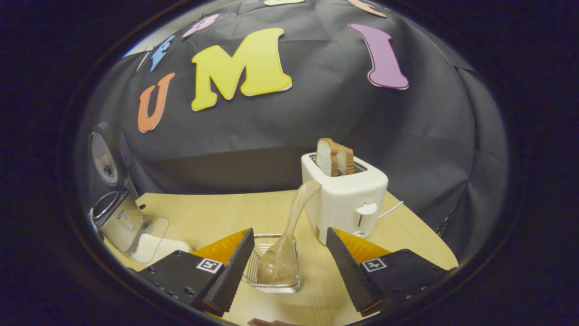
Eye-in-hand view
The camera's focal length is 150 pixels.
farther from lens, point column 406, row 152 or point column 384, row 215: point column 406, row 152
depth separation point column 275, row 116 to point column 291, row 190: 10.5 cm
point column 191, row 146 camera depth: 44.3 cm
